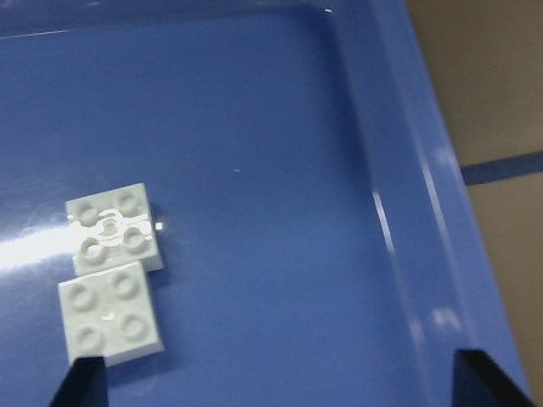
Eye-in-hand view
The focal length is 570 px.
Operator: To put the tray near (x=238, y=74) where the block near (x=110, y=323) is, should it go right or left in the photo?
Robot: Left.
Operator: Which way in the image, up or down, should the robot move the tray near (x=238, y=74) to put it at the block near (x=110, y=323)?
Robot: Down.
Operator: Compared with 61mm, is the block near (x=110, y=323) narrower?
Robot: Yes.
